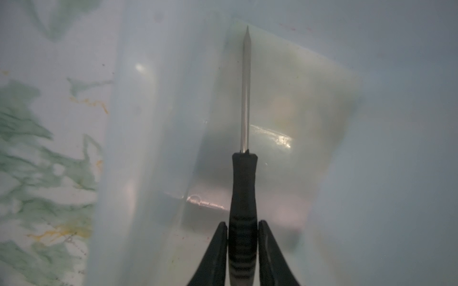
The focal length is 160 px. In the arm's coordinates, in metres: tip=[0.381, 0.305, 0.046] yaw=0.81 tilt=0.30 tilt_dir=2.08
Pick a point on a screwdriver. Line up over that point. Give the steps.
Screwdriver: pixel (242, 239)
Going straight down, the gripper lands at: (236, 230)
Gap right in the image ≈ 0.002 m
Gap up in the image ≈ 0.007 m (as if seen from straight overhead; perspective puts the point's pixel below the landing spot)
Image right, in the arm's axes = (cos(yaw), sin(yaw)) = (cos(0.81), sin(0.81)) = (0.689, 0.724)
Image up, in the arm's axes = (-sin(yaw), cos(yaw)) = (-0.724, 0.689)
Move = gap right × image right + gap up × image up = 0.002 × (0.689, 0.724) + 0.007 × (-0.724, 0.689) = (-0.004, 0.006) m
Goal = tip + move = (0.381, 0.305) + (-0.004, 0.006) = (0.377, 0.311) m
Distance to move = √((-0.004)² + 0.006²) = 0.007 m
Lined up before the move (within 0.02 m)? 0.007 < 0.02, so yes
